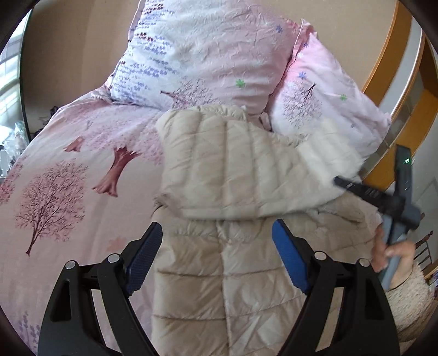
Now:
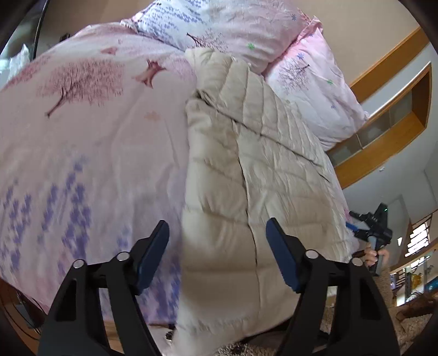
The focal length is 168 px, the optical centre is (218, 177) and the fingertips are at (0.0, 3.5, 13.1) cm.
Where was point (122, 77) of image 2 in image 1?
[84, 189]
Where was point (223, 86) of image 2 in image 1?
[188, 172]
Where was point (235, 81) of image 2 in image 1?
[206, 152]
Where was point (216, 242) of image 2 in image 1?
out of view
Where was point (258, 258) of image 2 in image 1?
out of view
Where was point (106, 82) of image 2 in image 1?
[68, 202]
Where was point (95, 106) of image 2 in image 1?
[61, 242]
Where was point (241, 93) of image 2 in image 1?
[218, 170]
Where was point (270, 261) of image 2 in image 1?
out of view
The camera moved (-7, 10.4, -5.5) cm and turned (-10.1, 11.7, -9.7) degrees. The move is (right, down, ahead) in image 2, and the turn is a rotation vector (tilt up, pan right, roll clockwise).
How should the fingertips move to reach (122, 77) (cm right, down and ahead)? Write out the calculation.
In image 1: (84, 189)
Lens distortion: too large to triangulate
Depth ≈ 18.9 cm
Right of the camera ≈ -14.4 cm
Down from the camera ≈ -14.9 cm
From the fingertips = (right, down, depth) - fingertips = (-14.4, -14.9, 18.9) - (0.0, 3.5, 13.1) = (-14.4, -18.4, 5.8) cm
Would closing now pinch that exact spot? no
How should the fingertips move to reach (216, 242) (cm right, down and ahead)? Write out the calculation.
In image 1: out of view, so can't triangulate
Depth ≈ 12.7 cm
Right of the camera ≈ -0.2 cm
Down from the camera ≈ 5.2 cm
From the fingertips = (right, down, depth) - fingertips = (-0.2, 5.2, 12.7) - (0.0, 3.5, 13.1) = (-0.2, 1.7, -0.4) cm
Would closing now pinch that exact spot? maybe
